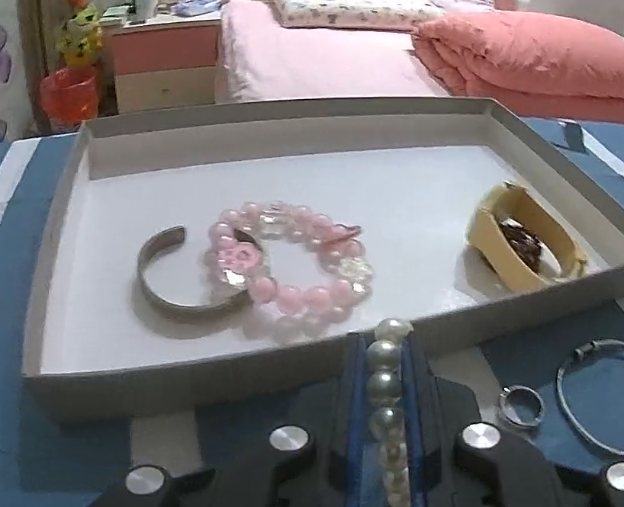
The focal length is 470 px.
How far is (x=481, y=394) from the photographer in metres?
0.19

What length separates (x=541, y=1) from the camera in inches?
84.14

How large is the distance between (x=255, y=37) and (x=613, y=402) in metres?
1.56

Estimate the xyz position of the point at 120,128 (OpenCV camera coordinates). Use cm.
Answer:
(-13.3, -8.3, 29.6)

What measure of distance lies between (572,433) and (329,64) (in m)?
1.32

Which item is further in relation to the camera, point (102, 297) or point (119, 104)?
point (119, 104)

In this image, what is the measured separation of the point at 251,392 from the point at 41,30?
2215 mm

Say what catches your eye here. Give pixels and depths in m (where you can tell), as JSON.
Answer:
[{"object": "grey tray", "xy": [255, 375], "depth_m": 0.171}, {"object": "thin bangle", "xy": [617, 396]}, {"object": "pearl bracelet", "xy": [390, 407]}, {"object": "pink bead bracelet", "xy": [294, 270]}, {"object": "ring", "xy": [522, 407]}, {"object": "silver cuff", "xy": [172, 281], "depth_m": 0.229}]

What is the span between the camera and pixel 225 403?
0.18m

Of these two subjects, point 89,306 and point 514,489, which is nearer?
point 514,489

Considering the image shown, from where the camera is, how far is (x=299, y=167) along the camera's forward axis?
1.041 feet

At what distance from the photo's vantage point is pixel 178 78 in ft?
5.74

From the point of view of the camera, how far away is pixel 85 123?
284 millimetres

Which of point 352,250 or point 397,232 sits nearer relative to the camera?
point 352,250

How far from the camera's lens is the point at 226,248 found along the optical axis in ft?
0.76

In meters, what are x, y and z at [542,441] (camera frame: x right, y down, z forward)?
(0.094, 0.081, 0.169)

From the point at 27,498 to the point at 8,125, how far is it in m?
1.84

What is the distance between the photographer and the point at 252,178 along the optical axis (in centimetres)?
30.4
